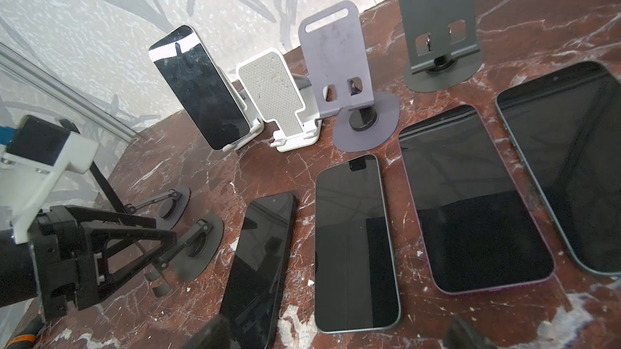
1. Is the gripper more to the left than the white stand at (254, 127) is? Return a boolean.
False
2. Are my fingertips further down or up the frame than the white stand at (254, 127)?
Down
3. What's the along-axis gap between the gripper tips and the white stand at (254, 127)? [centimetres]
29.8
